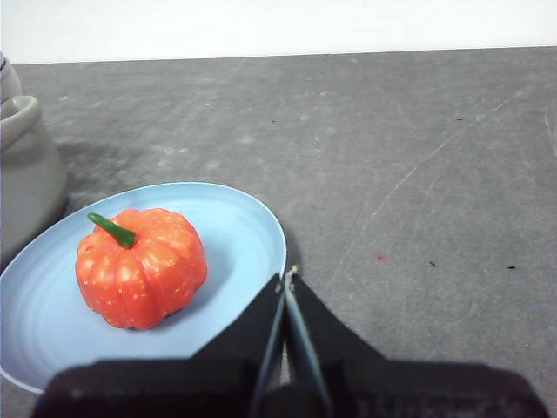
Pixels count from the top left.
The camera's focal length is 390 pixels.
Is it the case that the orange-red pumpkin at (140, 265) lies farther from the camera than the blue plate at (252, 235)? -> no
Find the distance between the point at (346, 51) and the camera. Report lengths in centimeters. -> 72.4 centimeters
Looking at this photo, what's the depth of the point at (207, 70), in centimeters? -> 70.7 centimeters
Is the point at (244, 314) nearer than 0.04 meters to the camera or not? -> no
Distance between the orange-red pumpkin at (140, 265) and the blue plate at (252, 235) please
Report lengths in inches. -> 4.1 inches
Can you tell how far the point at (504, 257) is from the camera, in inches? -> 11.2 inches
